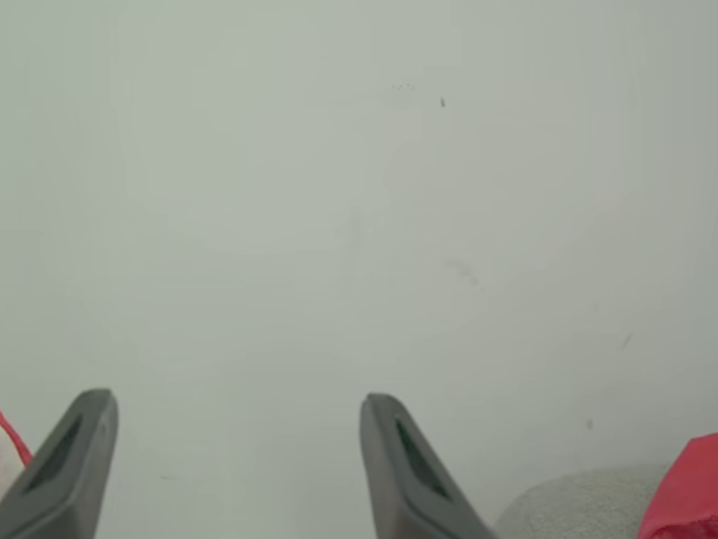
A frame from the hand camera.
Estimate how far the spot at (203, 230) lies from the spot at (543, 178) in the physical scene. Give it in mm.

334 millimetres

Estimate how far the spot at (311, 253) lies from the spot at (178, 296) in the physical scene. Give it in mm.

154 millimetres

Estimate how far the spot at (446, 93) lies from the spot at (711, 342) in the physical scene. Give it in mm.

363 millimetres

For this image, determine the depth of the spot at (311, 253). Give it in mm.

654 millimetres

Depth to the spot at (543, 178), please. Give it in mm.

640 millimetres

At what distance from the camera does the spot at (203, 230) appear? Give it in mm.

647 millimetres

